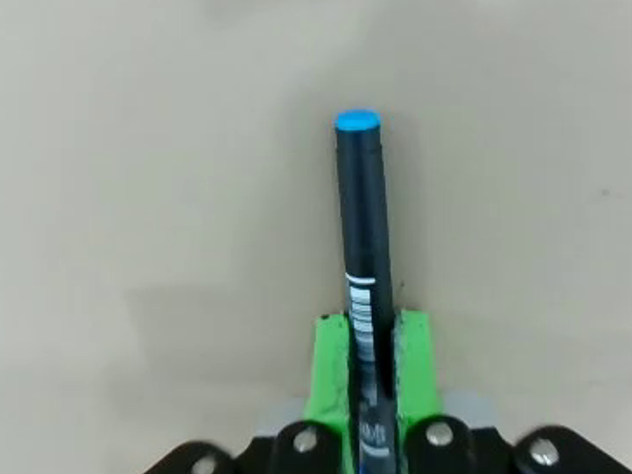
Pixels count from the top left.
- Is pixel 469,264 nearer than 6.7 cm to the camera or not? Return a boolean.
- False
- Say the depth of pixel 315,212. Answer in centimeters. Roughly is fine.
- Approximately 14 cm.
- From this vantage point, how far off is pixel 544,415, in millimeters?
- I'd say 162 mm.
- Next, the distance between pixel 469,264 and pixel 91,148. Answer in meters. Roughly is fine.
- I'd say 0.09 m.
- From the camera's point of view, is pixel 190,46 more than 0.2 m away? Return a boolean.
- False
